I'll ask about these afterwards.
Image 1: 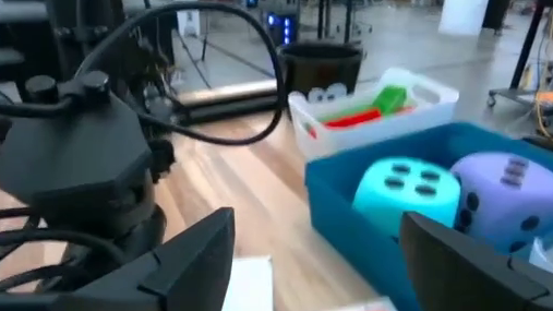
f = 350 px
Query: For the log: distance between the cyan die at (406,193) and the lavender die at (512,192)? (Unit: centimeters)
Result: 9.0 cm.
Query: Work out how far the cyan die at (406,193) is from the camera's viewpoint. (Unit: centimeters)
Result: 28.2 cm.
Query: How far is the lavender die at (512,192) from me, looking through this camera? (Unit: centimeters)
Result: 28.6 cm.
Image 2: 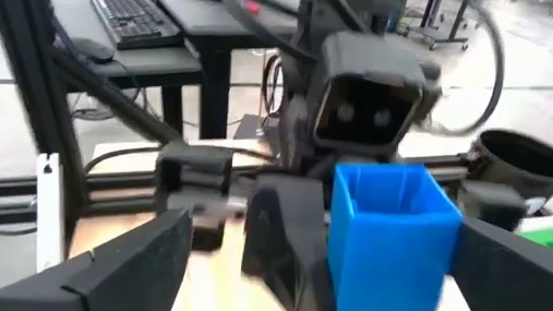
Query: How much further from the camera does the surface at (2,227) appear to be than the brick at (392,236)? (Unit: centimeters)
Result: 36.0 cm.
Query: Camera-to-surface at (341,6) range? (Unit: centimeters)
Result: 20.3 cm.
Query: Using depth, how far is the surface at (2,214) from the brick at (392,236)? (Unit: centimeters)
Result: 52.3 cm.
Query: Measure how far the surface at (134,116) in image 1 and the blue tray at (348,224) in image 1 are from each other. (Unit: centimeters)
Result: 19.7 cm.
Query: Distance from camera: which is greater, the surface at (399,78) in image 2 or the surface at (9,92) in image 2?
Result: The surface at (9,92) in image 2.
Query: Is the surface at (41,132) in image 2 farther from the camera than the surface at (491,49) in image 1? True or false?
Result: False.
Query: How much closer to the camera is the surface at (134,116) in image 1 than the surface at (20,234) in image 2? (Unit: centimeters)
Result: 26.5 cm.
